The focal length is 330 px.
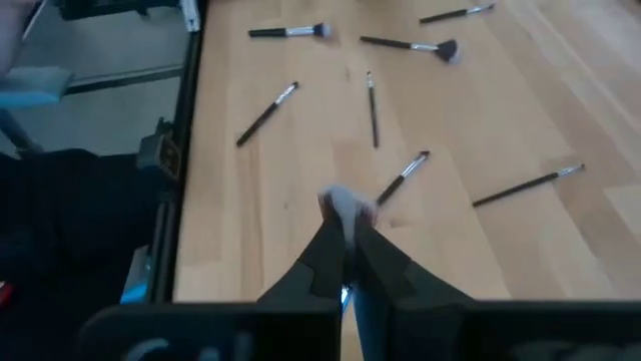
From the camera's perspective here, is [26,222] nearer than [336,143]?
No

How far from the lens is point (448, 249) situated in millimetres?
336

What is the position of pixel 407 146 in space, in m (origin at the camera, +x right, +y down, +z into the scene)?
(0.109, -0.044, 0.408)

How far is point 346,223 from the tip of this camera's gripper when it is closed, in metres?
0.015

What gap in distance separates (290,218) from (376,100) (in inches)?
8.17

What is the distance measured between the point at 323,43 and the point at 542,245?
16.43 inches

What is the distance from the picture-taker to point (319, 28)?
1.750 feet

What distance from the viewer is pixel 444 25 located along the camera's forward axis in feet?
1.718

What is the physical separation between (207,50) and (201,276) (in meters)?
0.390

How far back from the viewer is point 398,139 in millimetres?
415

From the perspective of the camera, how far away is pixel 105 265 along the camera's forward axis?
56.5 cm

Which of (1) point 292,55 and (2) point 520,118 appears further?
(1) point 292,55

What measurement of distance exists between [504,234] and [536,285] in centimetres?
5.5

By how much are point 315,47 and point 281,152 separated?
21.3 centimetres

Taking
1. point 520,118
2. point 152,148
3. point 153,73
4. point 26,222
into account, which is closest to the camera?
point 152,148

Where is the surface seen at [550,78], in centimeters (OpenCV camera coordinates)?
(31.8, -14.2, 44.4)

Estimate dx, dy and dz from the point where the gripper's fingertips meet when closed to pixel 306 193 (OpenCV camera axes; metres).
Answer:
(-0.027, -0.005, 0.278)

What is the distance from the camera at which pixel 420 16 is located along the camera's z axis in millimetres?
542

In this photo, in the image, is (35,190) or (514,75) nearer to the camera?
(514,75)

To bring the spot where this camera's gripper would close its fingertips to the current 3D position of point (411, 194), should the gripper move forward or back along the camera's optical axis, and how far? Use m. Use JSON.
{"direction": "forward", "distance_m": 0.264}

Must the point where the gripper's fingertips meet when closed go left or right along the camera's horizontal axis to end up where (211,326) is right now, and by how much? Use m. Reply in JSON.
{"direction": "left", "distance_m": 0.022}

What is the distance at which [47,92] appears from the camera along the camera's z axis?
2.061 ft

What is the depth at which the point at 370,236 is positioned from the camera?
0.086m

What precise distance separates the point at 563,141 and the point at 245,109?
0.415 m

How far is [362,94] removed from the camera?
18.16 inches

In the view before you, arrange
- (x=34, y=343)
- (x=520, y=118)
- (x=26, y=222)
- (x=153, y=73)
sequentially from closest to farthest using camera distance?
1. (x=520, y=118)
2. (x=34, y=343)
3. (x=26, y=222)
4. (x=153, y=73)

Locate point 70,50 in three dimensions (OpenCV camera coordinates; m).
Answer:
(-1.498, -0.783, 1.917)
